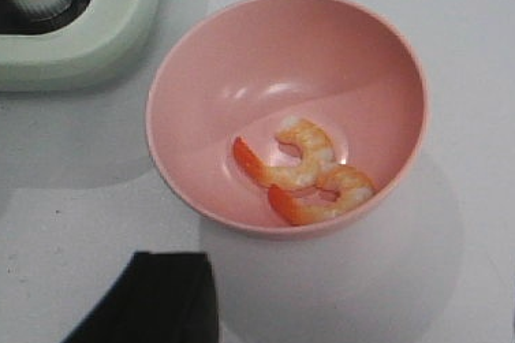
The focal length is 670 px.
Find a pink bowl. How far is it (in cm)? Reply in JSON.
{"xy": [316, 58], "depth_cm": 37.2}
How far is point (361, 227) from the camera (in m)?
0.354
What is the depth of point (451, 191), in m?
0.362
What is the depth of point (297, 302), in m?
0.334
